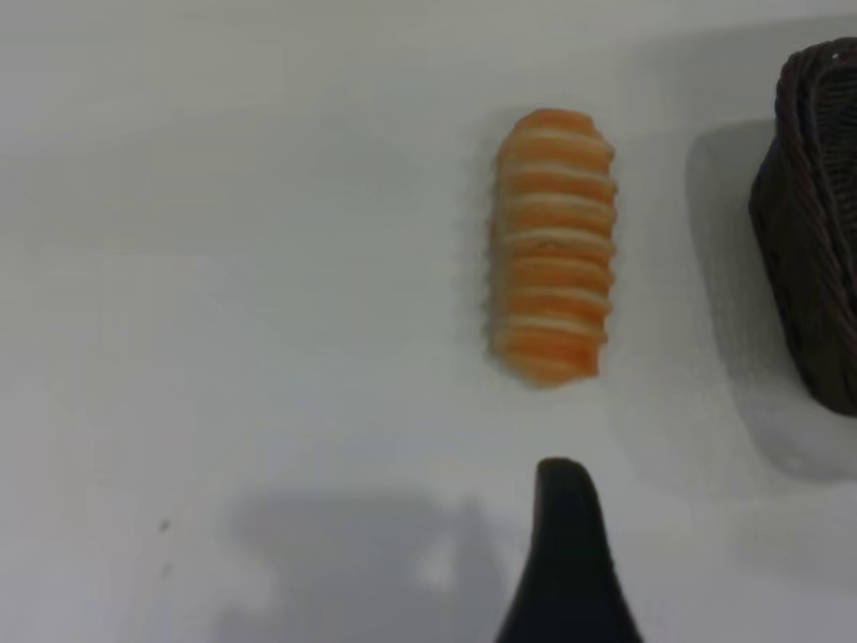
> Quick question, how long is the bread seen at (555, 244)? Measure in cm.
15.1
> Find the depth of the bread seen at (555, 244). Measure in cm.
41.6
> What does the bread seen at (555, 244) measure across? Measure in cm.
6.5
